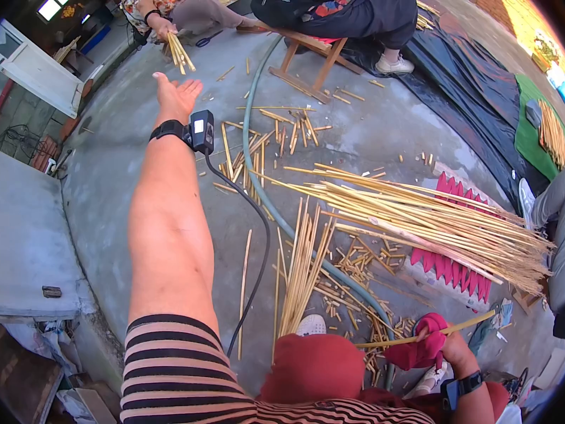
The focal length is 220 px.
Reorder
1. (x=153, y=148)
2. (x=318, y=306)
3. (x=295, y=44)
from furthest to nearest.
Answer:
(x=295, y=44), (x=318, y=306), (x=153, y=148)

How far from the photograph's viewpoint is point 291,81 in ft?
2.719

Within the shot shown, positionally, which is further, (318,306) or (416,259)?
(318,306)

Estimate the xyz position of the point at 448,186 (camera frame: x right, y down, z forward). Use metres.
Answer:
(0.368, -0.056, 0.375)

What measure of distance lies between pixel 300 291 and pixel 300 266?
0.077 metres

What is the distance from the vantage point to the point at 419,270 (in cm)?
35.2

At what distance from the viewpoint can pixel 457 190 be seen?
36.9cm

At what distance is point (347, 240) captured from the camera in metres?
0.660

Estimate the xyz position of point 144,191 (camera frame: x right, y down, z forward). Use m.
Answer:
(-0.145, -0.022, 0.194)

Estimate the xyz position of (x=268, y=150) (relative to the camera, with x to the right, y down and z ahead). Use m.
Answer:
(-0.051, -0.222, 0.767)

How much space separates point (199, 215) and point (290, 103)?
72.9 cm

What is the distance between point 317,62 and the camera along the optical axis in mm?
858

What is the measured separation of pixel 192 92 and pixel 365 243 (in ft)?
2.084

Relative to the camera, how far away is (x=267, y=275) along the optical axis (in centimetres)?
67.5

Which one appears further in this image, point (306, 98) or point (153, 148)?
point (306, 98)

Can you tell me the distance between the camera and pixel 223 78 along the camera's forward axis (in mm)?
907

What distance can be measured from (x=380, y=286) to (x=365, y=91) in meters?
0.766

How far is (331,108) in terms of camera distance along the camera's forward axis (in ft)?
2.547

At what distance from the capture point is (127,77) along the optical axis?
1.183m

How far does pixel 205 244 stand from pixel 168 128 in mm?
180

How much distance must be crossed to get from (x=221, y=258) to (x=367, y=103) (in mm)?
823

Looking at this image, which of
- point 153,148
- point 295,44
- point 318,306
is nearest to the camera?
point 153,148
